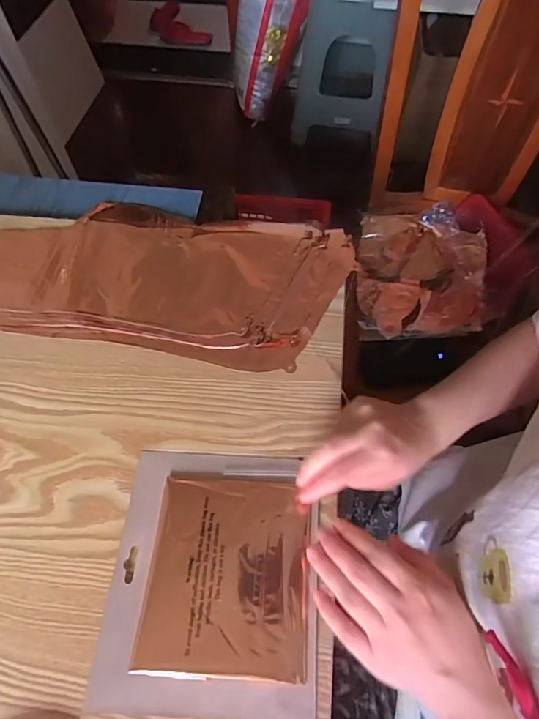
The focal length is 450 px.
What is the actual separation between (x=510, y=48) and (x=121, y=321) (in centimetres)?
81.7

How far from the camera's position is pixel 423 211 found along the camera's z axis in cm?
100.1

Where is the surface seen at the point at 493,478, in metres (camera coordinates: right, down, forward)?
(0.251, 0.133, 0.506)

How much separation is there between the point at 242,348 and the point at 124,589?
0.241 metres

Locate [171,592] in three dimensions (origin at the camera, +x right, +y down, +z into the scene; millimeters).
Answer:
(-77, 184, 356)

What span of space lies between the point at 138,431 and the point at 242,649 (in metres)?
0.206

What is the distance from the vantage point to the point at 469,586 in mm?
326

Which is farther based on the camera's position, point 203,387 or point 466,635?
point 203,387

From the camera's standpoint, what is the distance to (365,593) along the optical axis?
317mm

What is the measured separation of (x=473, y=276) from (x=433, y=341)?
0.650 ft

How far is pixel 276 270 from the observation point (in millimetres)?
526

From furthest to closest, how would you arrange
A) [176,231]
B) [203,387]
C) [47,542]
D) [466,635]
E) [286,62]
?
1. [286,62]
2. [176,231]
3. [203,387]
4. [47,542]
5. [466,635]

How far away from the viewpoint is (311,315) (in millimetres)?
496

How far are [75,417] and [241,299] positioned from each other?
0.209 meters

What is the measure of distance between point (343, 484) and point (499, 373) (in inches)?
7.50

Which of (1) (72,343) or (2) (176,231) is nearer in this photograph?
(1) (72,343)

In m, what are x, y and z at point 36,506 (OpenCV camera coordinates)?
(-0.206, 0.130, 0.401)

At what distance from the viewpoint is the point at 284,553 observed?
0.374 meters

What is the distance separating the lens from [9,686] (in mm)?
338

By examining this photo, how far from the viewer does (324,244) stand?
0.544m

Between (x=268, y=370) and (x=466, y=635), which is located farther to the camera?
(x=268, y=370)

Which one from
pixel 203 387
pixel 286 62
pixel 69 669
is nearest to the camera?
pixel 69 669

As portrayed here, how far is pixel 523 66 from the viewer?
31.88 inches
